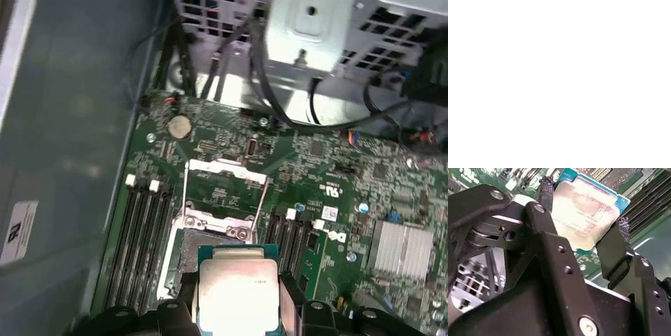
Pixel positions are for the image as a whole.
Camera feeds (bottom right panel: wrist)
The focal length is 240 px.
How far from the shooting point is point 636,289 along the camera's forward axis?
9.8 cm

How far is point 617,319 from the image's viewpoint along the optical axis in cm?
8.2

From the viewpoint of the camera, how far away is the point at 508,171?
210mm

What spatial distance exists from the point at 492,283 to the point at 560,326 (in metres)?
0.19

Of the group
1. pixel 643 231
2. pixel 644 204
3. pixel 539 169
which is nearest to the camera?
pixel 539 169

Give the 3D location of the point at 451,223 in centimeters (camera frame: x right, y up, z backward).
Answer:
(-3.5, 0.9, -7.6)

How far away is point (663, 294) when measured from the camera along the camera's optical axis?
9.8 cm

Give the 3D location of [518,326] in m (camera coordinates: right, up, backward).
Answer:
(-0.010, -0.019, -0.062)

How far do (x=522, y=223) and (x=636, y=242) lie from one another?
194 millimetres

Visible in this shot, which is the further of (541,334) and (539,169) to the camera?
(539,169)

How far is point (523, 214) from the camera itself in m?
0.11

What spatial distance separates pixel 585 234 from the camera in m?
0.15

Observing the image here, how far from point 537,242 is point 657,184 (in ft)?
0.59

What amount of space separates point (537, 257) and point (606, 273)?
62mm

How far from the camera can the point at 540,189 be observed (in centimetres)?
12.8

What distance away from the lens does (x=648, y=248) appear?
0.827 feet

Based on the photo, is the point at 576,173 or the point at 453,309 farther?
the point at 576,173

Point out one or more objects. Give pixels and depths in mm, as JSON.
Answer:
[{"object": "cpu", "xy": [590, 217], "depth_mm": 144}]
